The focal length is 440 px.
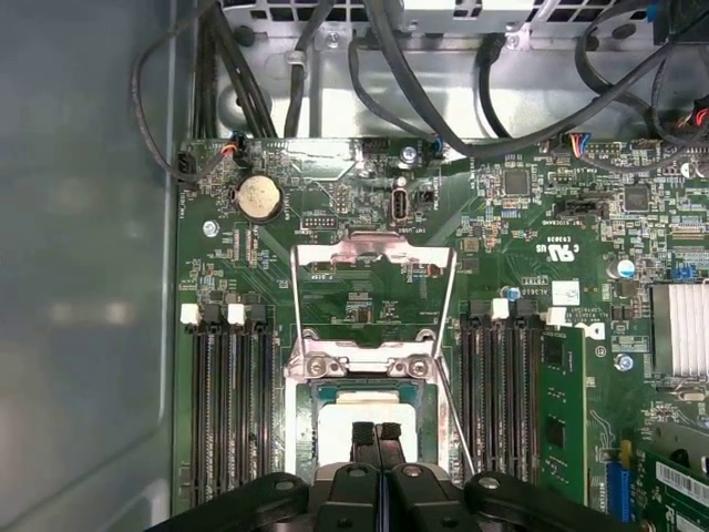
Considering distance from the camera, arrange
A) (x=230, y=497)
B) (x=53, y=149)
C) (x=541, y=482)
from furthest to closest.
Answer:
(x=541, y=482) > (x=53, y=149) > (x=230, y=497)

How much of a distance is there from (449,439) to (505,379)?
0.038 metres

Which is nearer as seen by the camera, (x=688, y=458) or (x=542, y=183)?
(x=688, y=458)

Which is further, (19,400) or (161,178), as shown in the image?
(161,178)

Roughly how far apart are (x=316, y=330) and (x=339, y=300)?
1.8cm

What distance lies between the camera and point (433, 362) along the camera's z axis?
0.202 m

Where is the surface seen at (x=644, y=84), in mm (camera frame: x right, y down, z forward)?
(143, -91, 213)

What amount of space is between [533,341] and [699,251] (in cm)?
9.4

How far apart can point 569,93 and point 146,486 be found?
0.274 meters

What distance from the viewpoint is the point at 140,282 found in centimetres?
17.9

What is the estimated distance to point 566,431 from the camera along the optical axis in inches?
7.02

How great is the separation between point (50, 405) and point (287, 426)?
0.101 metres

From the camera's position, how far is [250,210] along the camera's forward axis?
20.4cm

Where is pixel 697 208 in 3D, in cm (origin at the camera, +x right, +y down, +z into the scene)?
(16.6, -3.0, 20.9)

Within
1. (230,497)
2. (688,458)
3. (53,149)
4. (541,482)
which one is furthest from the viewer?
(541,482)

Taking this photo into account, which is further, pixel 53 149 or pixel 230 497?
pixel 53 149

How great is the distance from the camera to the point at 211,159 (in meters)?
0.212

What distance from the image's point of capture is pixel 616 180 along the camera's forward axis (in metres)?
0.211

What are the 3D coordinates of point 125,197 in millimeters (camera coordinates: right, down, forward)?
(-87, -28, 168)

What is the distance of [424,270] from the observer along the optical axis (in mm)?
207

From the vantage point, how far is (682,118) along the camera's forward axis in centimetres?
21.0

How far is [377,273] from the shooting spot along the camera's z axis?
0.208 m

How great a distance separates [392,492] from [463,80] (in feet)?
0.658
